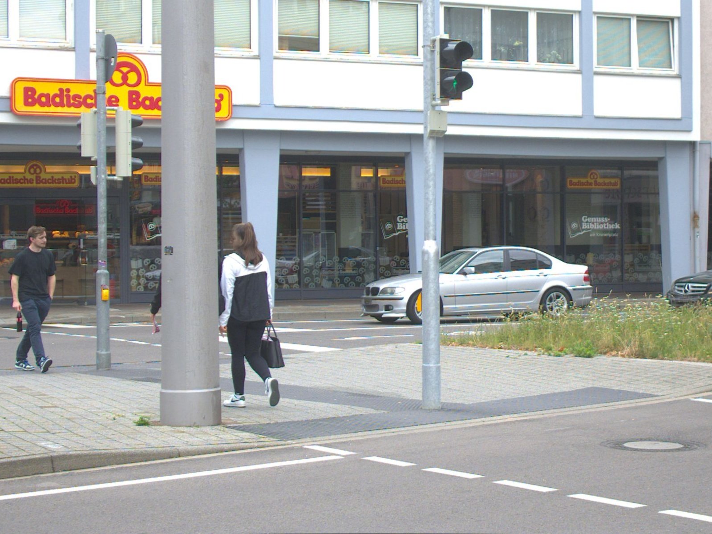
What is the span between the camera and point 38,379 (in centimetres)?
1745

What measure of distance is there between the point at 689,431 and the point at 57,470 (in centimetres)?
513

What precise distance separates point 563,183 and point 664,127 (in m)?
5.85

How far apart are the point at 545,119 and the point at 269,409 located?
21.6 m

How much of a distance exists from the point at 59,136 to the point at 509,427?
20.0m

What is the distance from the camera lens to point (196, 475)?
1033 cm

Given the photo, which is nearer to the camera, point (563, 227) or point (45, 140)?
point (45, 140)

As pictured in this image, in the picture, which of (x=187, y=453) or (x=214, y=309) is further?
(x=214, y=309)

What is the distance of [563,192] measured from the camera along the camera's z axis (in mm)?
38450

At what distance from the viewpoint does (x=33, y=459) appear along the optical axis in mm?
10247

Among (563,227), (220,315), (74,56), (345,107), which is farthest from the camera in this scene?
(563,227)

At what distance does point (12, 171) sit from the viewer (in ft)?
112

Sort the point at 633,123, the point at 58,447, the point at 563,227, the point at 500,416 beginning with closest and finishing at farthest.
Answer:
the point at 58,447, the point at 500,416, the point at 633,123, the point at 563,227

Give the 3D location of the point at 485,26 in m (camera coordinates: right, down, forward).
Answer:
(2.91, -5.40, 34.39)

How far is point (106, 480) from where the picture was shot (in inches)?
394

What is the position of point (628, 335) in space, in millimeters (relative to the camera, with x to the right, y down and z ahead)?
(3308, 828, 18508)

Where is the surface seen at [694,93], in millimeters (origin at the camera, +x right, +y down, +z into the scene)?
(7975, -4061, 35792)

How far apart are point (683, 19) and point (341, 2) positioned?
870 centimetres

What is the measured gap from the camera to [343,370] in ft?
58.7

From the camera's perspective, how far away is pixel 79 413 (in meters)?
13.4

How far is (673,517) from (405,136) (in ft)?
83.5

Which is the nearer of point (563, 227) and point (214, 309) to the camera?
point (214, 309)

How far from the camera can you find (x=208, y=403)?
12.3 m
